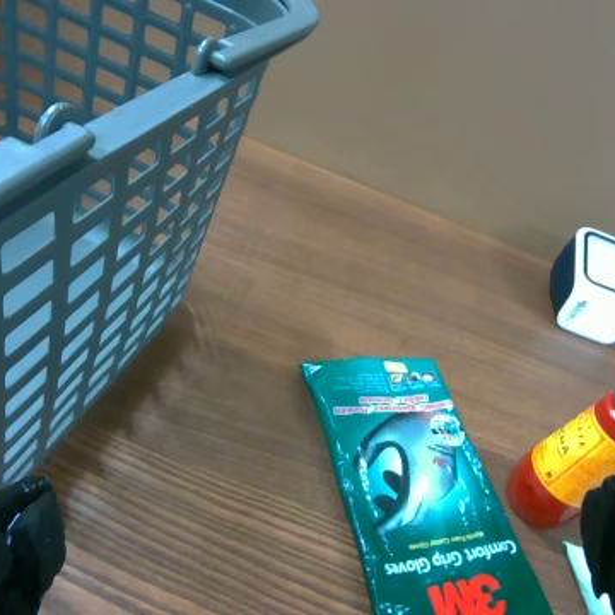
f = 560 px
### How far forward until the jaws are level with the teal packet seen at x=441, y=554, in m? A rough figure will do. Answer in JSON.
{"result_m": 0.21}

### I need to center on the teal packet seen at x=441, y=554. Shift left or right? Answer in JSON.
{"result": "right"}

